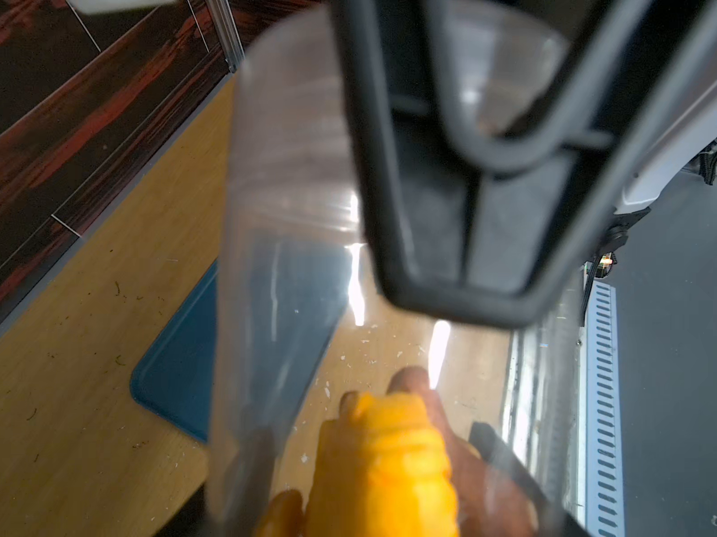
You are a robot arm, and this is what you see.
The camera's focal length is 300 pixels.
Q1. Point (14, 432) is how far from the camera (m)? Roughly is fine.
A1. Its depth is about 0.38 m.

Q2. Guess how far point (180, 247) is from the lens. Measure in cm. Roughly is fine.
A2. Estimated at 50 cm.

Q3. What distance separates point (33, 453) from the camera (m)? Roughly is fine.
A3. 0.37 m from the camera.

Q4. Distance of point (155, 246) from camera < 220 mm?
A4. No

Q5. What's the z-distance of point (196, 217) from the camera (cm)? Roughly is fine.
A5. It's roughly 53 cm from the lens.

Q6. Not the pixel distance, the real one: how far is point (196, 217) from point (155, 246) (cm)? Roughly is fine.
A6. 8 cm

